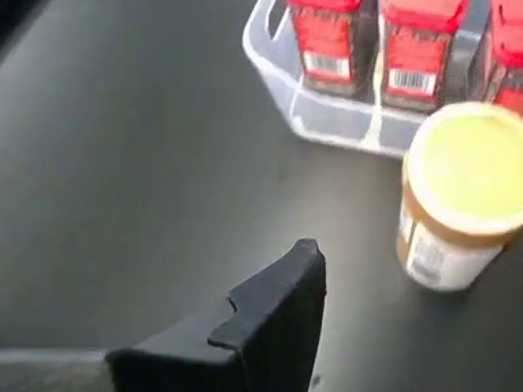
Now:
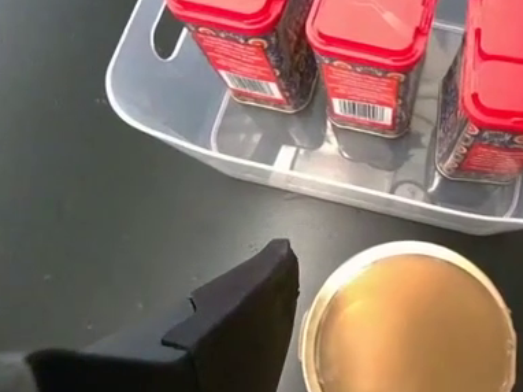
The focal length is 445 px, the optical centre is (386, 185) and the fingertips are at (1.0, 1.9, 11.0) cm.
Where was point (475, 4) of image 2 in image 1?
out of view
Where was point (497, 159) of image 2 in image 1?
[518, 104]
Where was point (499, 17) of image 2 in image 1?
out of view
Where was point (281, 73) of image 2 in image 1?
[354, 50]
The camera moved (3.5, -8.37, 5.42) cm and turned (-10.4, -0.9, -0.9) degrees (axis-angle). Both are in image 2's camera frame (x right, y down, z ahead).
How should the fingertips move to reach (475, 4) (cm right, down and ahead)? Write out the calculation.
In image 1: out of view, so can't triangulate
Depth by eye ≈ 18.1 cm
Right of the camera = (x − centre x) × depth / focal length = (475 − 386) × 18.1 / 445 = 3.6 cm
Down from the camera = (y − centre y) × depth / focal length = (4 − 185) × 18.1 / 445 = -7.4 cm
Offset = (right, down, depth) − fingertips = (3.6, -7.4, 18.1) − (1.0, 1.9, 11.0) = (2.6, -9.3, 7.1) cm
Between the fingers? no
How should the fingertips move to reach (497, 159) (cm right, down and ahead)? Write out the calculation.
In image 1: (518, 104)
Lens distortion: small
Corrected for the turn = (518, 104) rotated by (10.4, 0.9, 0.9) degrees = (535, 18)
Disparity in y = 18 − 159 = -141 px
Pixels from centre = 18 − 185 = -167 px
Depth = (focal length × move down − pixels from centre × move ahead) / disparity = (445 × (-8.37) − (-167) × 5.42) / (-141) = (-3724.65 − (-905.14)) / (-141) = -2819.51 / (-141) = 20.0 cm
Right of the camera = (x − centre x) × depth / focal length = (497 − 386) × 20.0 / 445 = 5.0 cm
Down from the camera = (y − centre y) × depth / focal length = (159 − 185) × 20.0 / 445 = -1.2 cm
Offset = (right, down, depth) − fingertips = (5.0, -1.2, 20.0) − (1.0, 1.9, 11.0) = (4.0, -3.1, 9.0) cm
Between the fingers? no
